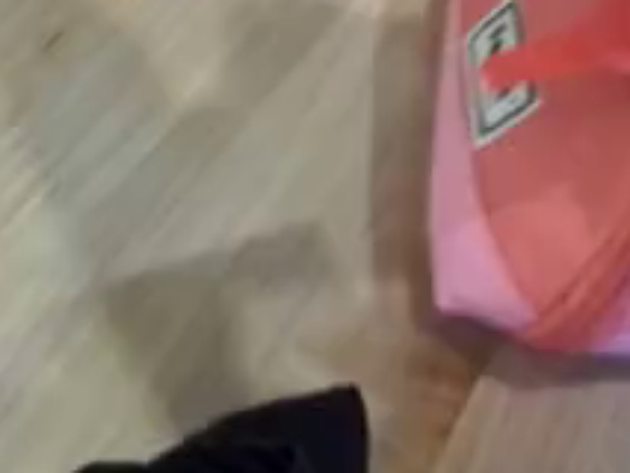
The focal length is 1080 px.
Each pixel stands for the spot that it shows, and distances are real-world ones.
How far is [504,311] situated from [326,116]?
3.28 inches

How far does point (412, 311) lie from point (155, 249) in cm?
6.9

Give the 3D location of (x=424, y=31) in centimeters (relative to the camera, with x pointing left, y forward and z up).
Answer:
(-3.5, 34.7, 6.4)

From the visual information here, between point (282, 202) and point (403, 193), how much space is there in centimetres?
3.7

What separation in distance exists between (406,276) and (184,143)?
70 millimetres

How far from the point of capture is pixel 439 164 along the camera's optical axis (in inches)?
11.58

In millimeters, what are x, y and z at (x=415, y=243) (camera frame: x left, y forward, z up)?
(-28, 299, -2)

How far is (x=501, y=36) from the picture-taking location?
11.19 inches

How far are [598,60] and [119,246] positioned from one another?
0.123m

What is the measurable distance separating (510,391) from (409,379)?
0.028 m

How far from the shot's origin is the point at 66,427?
24.2 cm

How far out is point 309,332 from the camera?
273mm

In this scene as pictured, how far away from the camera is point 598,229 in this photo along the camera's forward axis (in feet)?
0.814

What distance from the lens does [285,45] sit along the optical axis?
1.069ft

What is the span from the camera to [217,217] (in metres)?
0.285

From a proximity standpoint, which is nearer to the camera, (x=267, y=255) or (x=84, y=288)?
(x=84, y=288)

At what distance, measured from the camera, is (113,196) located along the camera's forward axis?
0.279m

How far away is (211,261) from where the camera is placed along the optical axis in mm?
277

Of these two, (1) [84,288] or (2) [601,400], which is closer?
(1) [84,288]

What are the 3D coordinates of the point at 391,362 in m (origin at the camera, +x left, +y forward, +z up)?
(-0.020, 0.276, -0.033)
